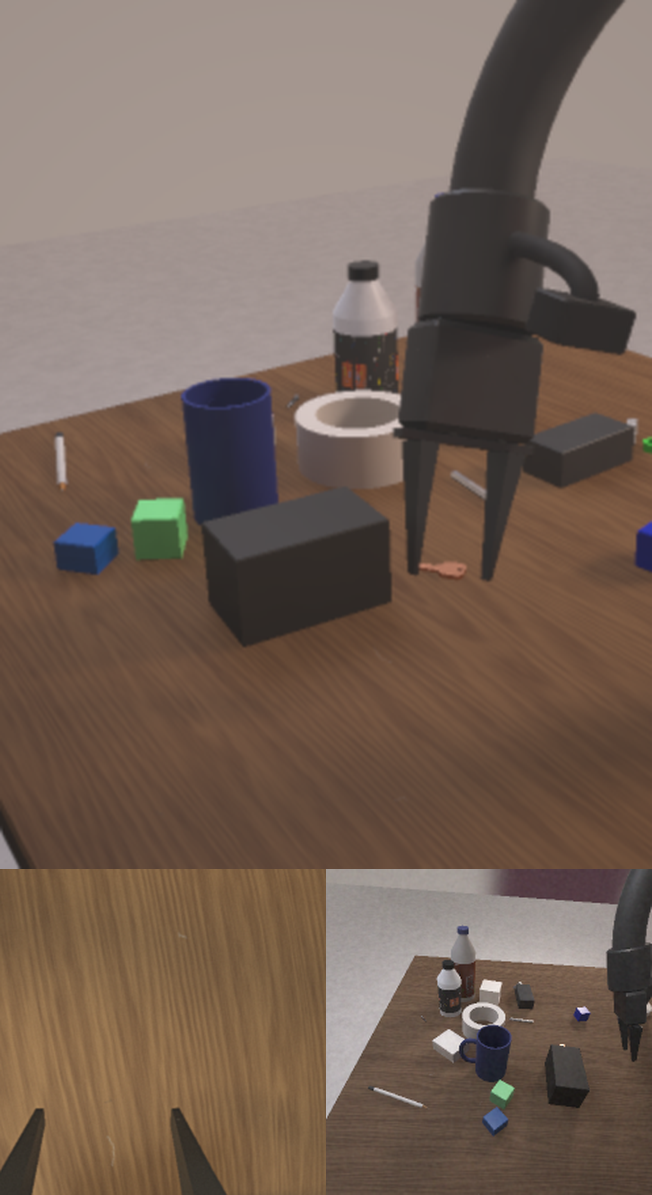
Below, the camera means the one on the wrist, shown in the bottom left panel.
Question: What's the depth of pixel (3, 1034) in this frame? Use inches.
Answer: 8 in

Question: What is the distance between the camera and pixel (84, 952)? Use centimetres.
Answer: 22 cm

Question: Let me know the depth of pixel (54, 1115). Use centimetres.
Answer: 22 cm

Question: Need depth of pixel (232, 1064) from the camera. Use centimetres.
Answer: 27 cm

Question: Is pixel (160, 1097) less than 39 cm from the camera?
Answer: yes

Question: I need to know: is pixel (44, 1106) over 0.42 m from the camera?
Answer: no

